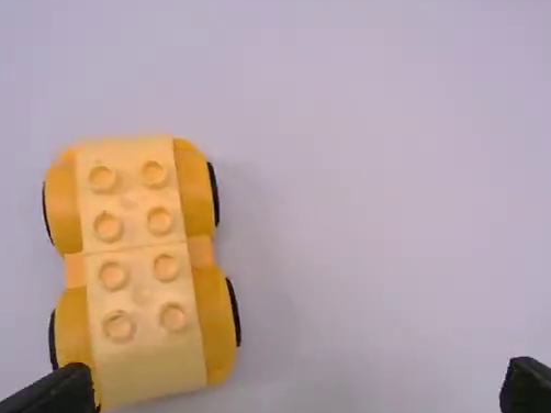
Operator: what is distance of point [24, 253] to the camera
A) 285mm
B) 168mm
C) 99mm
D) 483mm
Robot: B)
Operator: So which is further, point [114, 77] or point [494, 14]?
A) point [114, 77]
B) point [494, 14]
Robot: B)
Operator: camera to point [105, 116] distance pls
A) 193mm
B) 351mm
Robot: A)
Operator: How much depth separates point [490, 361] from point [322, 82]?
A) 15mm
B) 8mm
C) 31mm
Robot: C)
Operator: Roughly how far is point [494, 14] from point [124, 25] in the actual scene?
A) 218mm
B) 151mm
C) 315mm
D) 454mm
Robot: A)
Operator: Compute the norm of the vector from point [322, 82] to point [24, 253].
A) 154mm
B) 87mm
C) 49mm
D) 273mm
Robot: A)
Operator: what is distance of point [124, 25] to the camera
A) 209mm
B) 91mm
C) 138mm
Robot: A)
